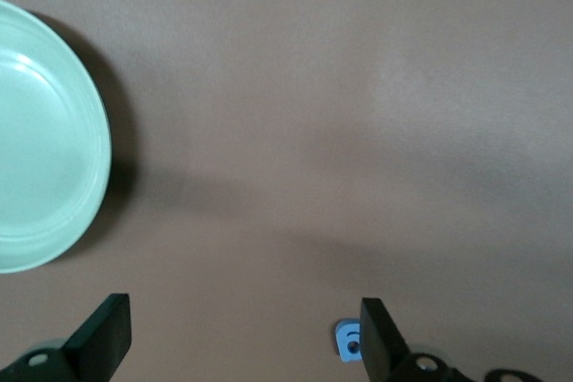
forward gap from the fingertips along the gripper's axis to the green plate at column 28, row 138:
0.135m
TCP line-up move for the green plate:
0.172m left; 0.073m up
